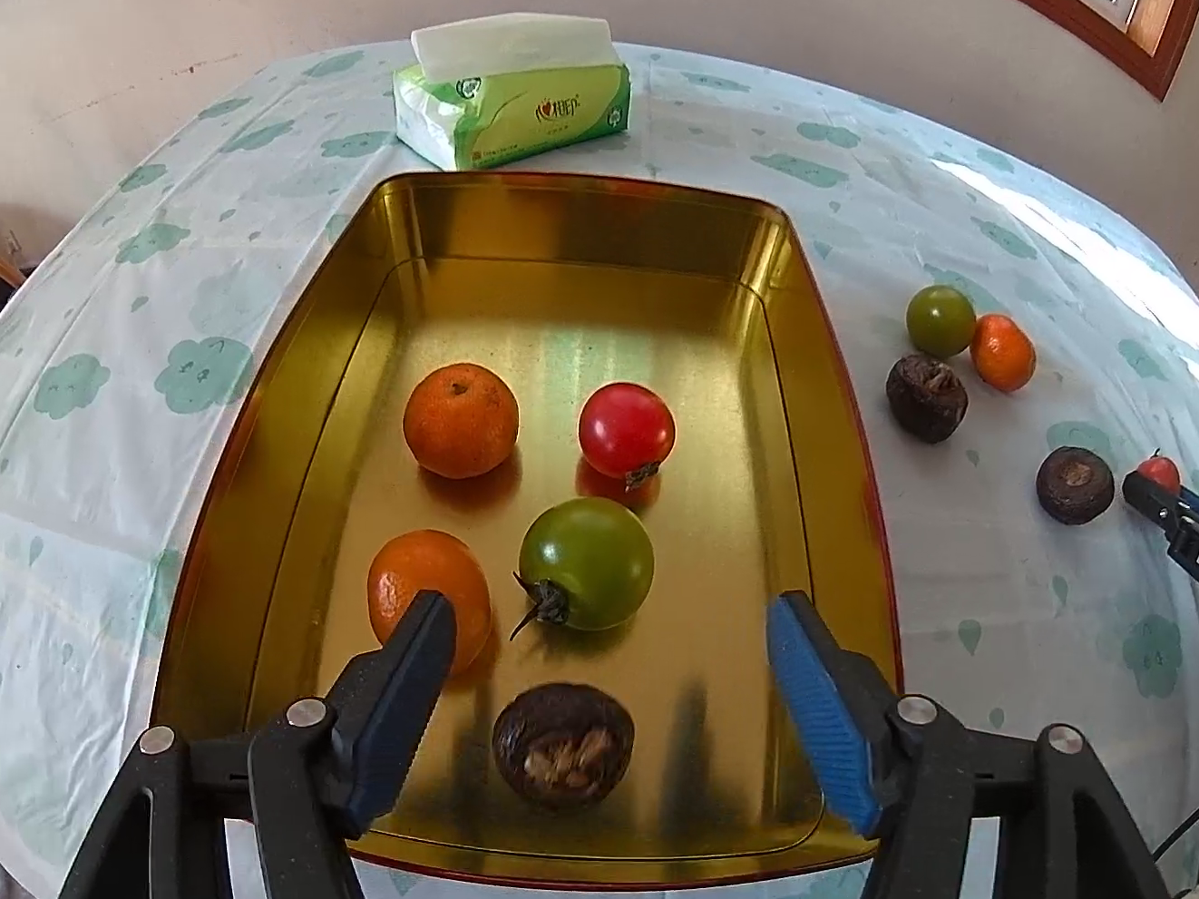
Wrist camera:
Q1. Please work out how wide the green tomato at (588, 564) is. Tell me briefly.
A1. 35 mm

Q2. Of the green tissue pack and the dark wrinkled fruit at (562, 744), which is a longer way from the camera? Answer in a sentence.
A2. The green tissue pack is further away.

